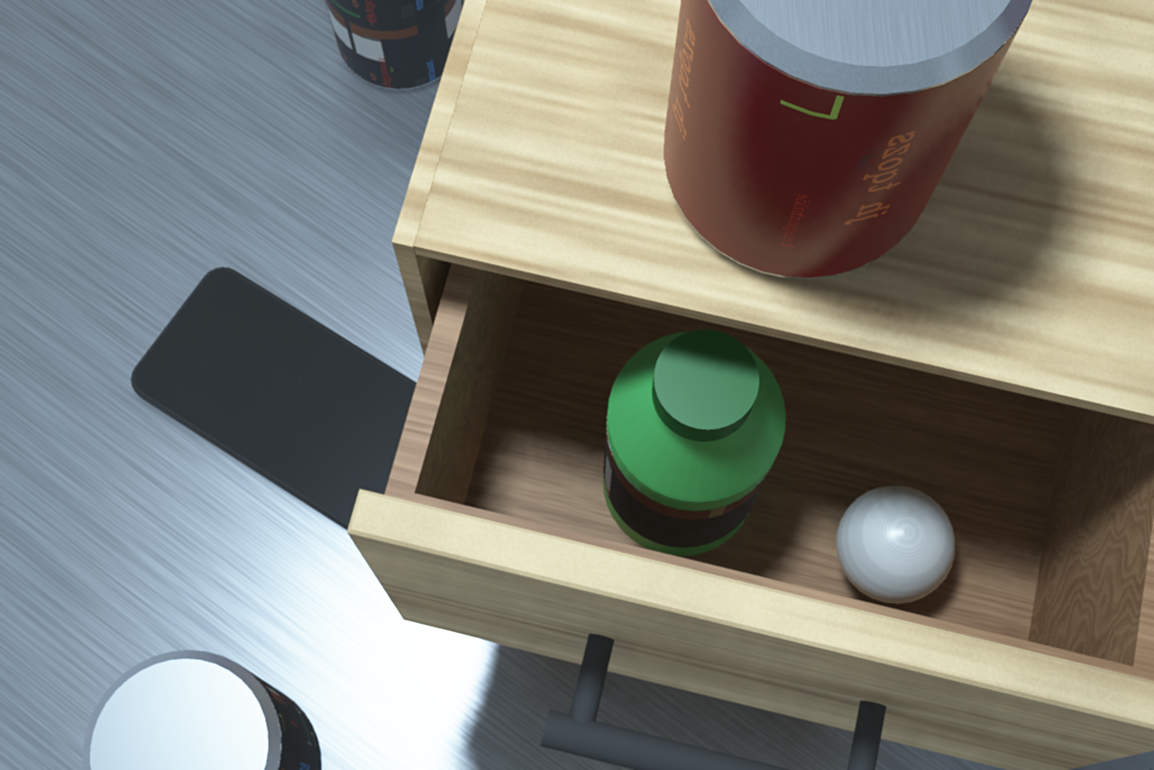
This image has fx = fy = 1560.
Query: I want to know how far the point at (41, 460) is from the camera. Answer in centimetres.
Result: 72.6
Query: Is the phone at pixel (278, 392) nearer to the point the photo was taken from than the bottle at pixel (690, 441)? True or false?
Result: false
Query: What is the direct line distance between the bottle at pixel (690, 441) and the point at (365, 19), in centimetres?
Result: 34.9
Query: Is the point at (860, 340) or is the ball at pixel (895, 544) the farther one from the camera?
Result: ball at pixel (895, 544)
Query: Need depth of the point at (365, 19) from the camera. Answer in centimetres.
Result: 71.9
Query: Ranking the point at (196, 311) and the point at (269, 706) by distance from the camera, which comes out farther?
Result: point at (196, 311)
